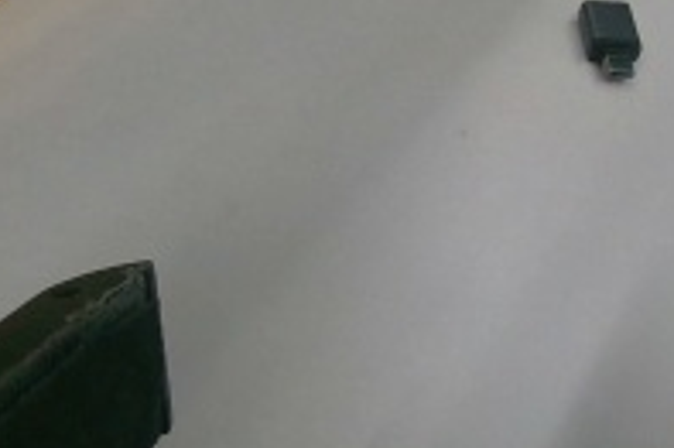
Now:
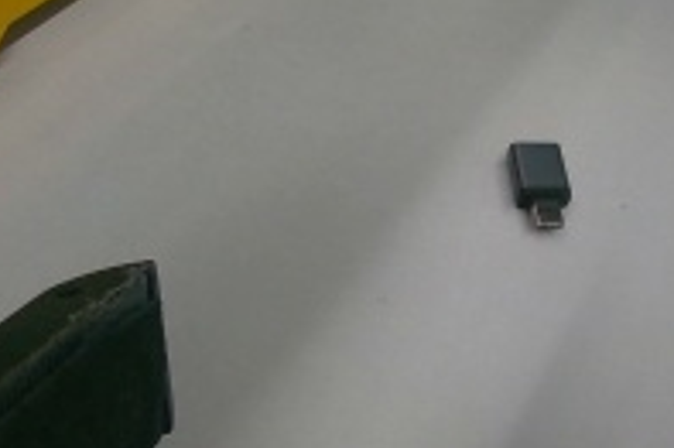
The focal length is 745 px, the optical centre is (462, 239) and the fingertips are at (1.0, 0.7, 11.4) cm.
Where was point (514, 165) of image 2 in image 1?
[586, 21]
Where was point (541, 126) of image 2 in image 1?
out of view
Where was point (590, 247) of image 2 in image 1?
[658, 99]
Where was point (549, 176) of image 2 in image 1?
[620, 31]
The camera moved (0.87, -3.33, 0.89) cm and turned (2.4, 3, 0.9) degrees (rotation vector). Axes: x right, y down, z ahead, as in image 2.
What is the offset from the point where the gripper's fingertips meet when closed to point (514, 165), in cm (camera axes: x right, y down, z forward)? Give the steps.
In image 1: (586, 21)
Lens distortion: small
Corrected for the turn = (586, 21) rotated by (-2.4, -3, -0.9) degrees = (542, 54)
Disparity in y = 54 - 165 = -111 px
Pixels from centre = 54 - 239 = -185 px
Depth = (focal length * move down - pixels from centre * move ahead) / disparity = (745 * (-3.33) - (-185) * 0.89) / (-111) = (-2480.85 - (-164.65)) / (-111) = -2316.2 / (-111) = 20.9 cm
Right of the camera = (x - centre x) * depth / focal length = (514 - 462) * 20.9 / 745 = 1.5 cm
Down from the camera = (y - centre y) * depth / focal length = (165 - 239) * 20.9 / 745 = -2.1 cm
From the fingertips = (right, down, depth) - fingertips = (1.5, -2.1, 20.9) - (1.0, 0.7, 11.4) = (0.5, -2.8, 9.5) cm
Between the fingers? no
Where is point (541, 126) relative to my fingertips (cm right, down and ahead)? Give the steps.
In image 1: out of view, so can't triangulate
Depth ~ 22.4 cm
Right of the camera = (x - centre x) * depth / focal length = (541 - 462) * 22.4 / 745 = 2.4 cm
Down from the camera = (y - centre y) * depth / focal length = (126 - 239) * 22.4 / 745 = -3.4 cm
From the fingertips = (right, down, depth) - fingertips = (2.4, -3.4, 22.4) - (1.0, 0.7, 11.4) = (1.4, -4.1, 11.0) cm
Between the fingers? no
